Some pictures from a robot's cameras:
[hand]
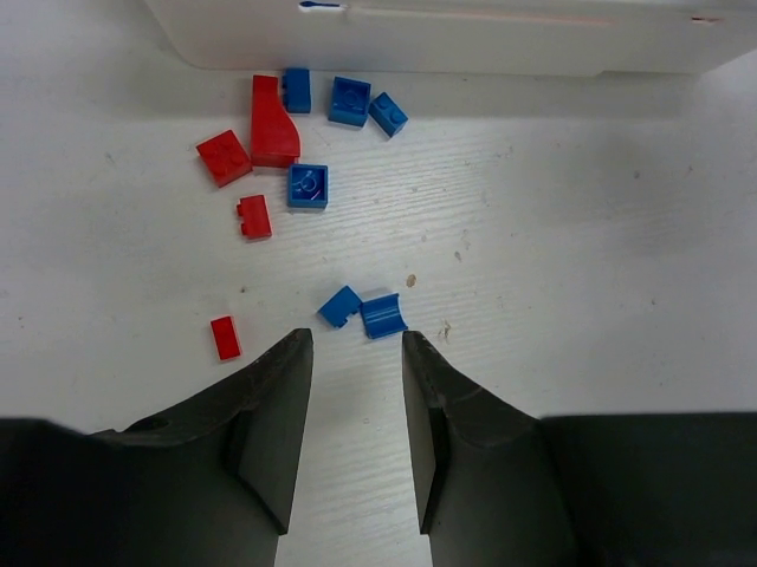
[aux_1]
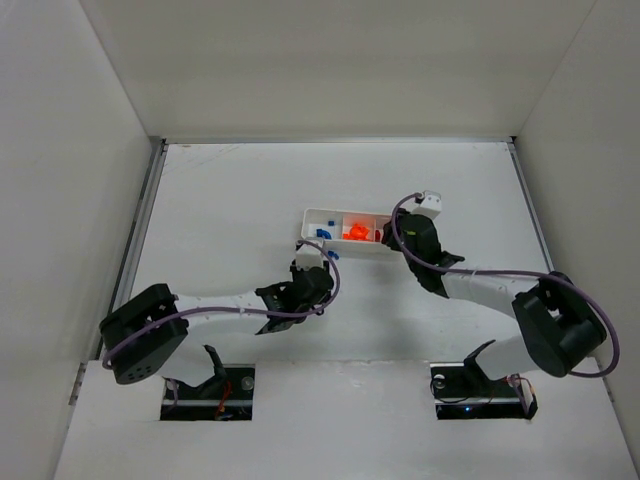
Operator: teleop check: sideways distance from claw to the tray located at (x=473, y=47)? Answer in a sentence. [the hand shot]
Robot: It's 4 centimeters right.
